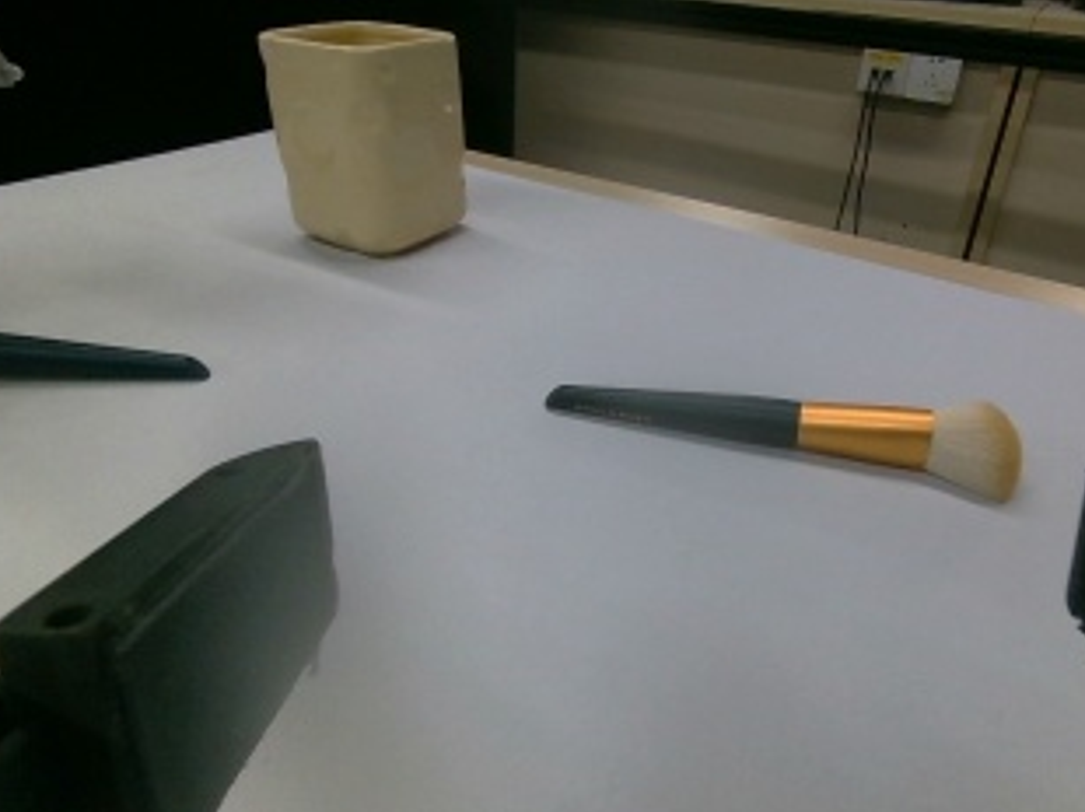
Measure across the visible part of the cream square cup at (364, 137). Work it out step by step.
Real span ≈ 9.5 cm
Opposite edges: (282, 147), (459, 127)
Span in pixels = √((459 − 282)² + (147 − 127)²) = 178 px
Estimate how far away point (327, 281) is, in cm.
39.7
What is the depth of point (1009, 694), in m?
0.195
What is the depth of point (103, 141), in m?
0.808
